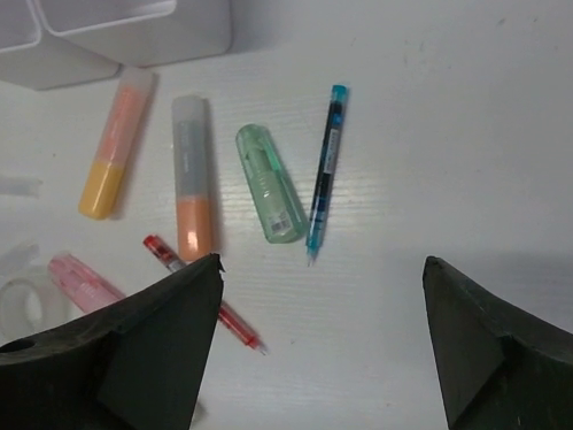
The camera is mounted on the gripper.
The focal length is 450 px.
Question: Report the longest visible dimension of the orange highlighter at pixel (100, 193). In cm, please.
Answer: It's 11 cm long.

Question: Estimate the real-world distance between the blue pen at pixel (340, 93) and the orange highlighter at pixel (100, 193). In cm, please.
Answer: My estimate is 19 cm.

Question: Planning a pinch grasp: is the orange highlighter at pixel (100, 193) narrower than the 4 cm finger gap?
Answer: Yep

